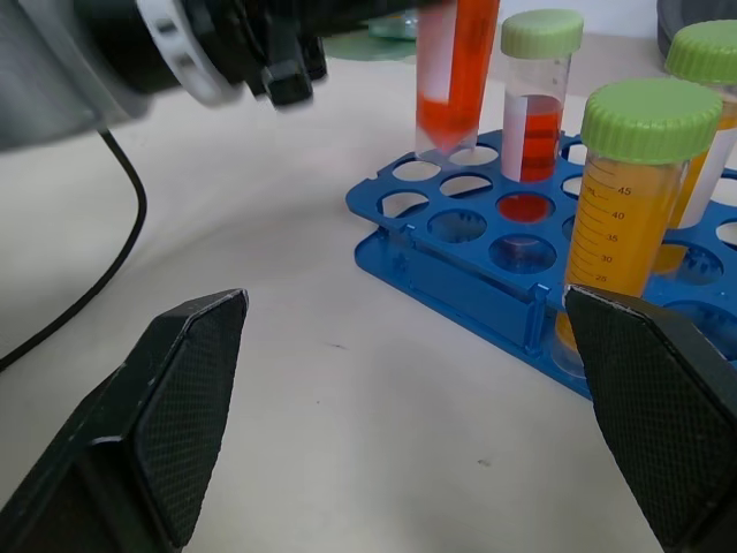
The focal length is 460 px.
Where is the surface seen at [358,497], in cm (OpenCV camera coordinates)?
(-0.2, 8.0, 16.2)

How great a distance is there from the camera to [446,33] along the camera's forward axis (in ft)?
0.572

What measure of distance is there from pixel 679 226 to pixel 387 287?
0.468 ft

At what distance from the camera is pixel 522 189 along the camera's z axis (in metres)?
0.237

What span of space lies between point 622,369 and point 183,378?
0.238 ft

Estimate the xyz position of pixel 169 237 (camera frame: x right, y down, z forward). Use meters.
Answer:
(-0.132, -0.025, 0.308)

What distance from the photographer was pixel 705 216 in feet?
0.677

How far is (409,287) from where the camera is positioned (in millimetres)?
247

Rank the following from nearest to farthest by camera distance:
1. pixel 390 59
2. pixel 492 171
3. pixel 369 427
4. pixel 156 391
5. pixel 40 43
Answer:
pixel 156 391
pixel 40 43
pixel 369 427
pixel 492 171
pixel 390 59

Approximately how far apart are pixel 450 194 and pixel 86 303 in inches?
8.67

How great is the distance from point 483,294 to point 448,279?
1.9 centimetres

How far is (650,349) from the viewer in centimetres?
7.1

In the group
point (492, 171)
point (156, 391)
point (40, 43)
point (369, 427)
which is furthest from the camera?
point (492, 171)

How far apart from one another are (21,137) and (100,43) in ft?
0.135

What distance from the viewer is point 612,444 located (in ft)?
0.268

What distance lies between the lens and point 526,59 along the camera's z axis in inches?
8.13

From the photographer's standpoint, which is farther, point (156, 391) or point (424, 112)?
point (424, 112)

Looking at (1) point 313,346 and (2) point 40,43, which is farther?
(1) point 313,346

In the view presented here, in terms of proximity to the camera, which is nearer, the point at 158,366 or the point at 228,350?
the point at 158,366

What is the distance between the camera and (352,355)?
221 millimetres

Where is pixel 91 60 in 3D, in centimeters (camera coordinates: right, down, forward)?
(-8.7, -6.9, 14.4)

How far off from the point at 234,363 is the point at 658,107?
5.44 inches

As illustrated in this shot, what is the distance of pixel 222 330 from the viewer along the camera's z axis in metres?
0.086
